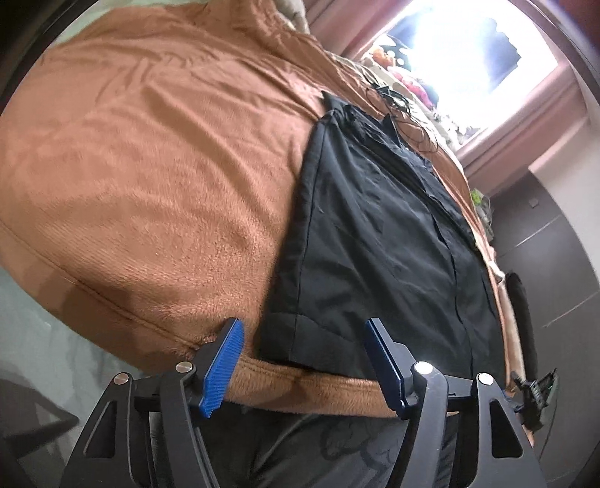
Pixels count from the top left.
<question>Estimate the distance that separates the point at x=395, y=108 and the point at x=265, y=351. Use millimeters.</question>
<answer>approx. 976 millimeters</answer>
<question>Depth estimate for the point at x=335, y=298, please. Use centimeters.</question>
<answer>approx. 13.9 centimeters</answer>
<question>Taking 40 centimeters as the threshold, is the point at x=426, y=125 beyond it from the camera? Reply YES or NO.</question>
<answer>YES</answer>
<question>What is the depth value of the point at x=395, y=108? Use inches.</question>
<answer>approx. 28.2 inches</answer>
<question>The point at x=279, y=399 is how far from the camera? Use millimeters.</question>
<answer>approx. 103 millimeters</answer>
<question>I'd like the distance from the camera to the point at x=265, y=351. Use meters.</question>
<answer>approx. 0.111 meters</answer>
